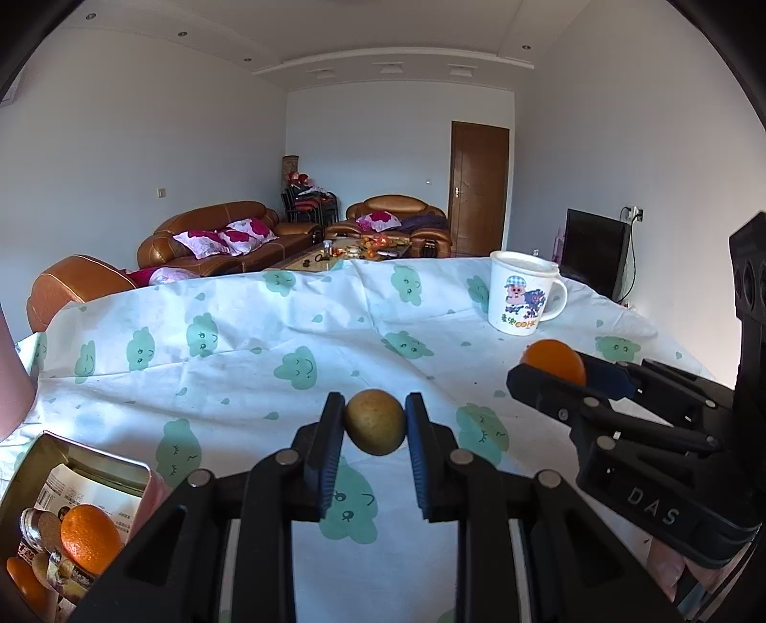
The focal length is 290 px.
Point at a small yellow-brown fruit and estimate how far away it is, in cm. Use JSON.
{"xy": [373, 420], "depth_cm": 10.4}
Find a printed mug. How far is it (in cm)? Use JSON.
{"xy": [525, 282], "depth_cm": 32.0}
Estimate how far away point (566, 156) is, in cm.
188.1
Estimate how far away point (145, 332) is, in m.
0.288
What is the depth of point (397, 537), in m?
0.136
